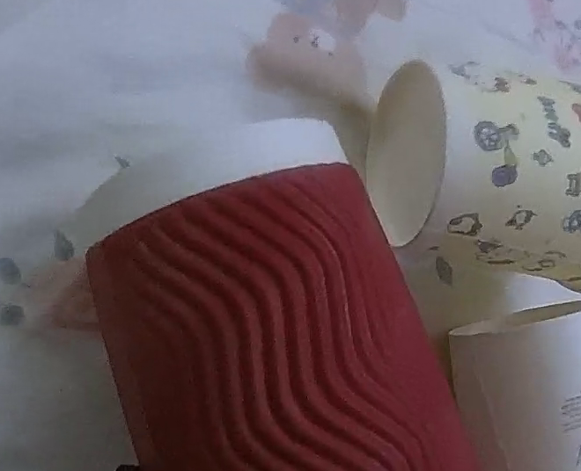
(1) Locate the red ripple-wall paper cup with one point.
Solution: (298, 444)
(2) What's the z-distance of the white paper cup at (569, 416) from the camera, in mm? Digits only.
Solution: 125
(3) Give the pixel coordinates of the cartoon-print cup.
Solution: (535, 188)
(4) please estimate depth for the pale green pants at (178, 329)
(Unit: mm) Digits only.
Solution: not visible
